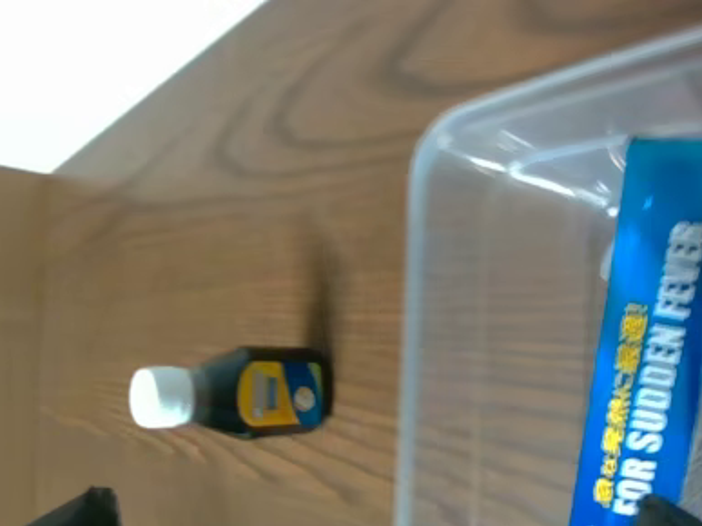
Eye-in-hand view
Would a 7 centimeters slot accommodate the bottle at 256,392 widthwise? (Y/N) Y
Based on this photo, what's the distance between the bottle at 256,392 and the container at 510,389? 13.7 centimeters
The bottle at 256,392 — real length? 11.2 centimeters
